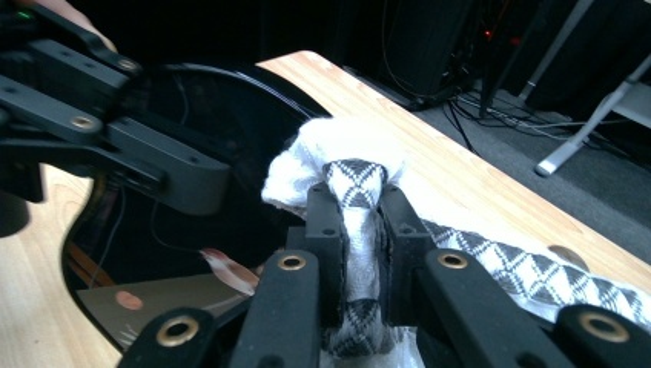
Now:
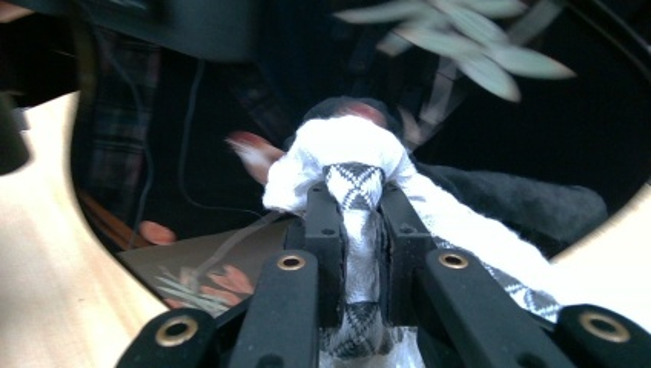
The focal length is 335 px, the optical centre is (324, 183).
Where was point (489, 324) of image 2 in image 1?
on the gripper
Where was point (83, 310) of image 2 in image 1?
[37, 352]
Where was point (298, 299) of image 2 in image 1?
on the gripper
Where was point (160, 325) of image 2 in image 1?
on the gripper
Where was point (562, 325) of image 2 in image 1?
on the gripper
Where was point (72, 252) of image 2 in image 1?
[33, 291]
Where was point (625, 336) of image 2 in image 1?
on the gripper
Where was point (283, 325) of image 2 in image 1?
on the gripper
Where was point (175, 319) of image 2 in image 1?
on the gripper
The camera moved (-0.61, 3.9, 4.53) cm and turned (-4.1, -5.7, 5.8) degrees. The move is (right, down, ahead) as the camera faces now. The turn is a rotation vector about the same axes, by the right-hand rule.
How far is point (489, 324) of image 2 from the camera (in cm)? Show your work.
Match in image 1: it moves with the camera, so can't triangulate
Estimated depth ≈ 5.2 cm
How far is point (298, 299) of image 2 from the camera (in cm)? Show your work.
Match in image 1: it moves with the camera, so can't triangulate
Estimated depth ≈ 5.9 cm
